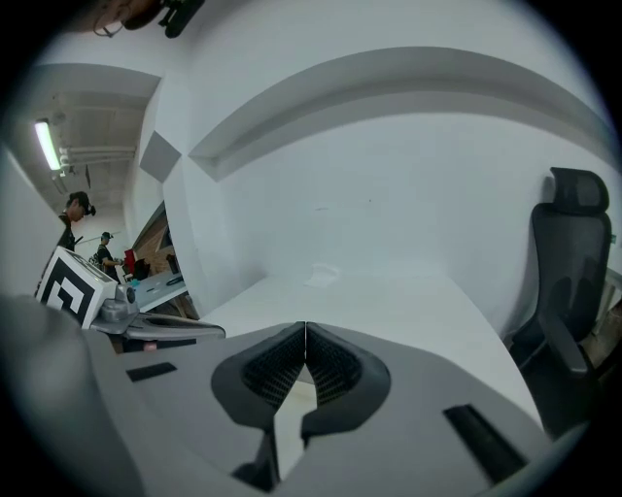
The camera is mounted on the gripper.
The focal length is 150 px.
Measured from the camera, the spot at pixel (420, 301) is 34.0 centimeters away.
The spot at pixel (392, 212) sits 44.6 centimeters from the camera.
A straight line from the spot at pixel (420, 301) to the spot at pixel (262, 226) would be 67.5 centimeters long.
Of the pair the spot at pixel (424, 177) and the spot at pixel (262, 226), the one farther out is the spot at pixel (262, 226).
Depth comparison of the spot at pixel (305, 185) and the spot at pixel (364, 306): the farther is the spot at pixel (305, 185).
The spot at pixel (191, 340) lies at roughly 10.8 centimeters from the camera.
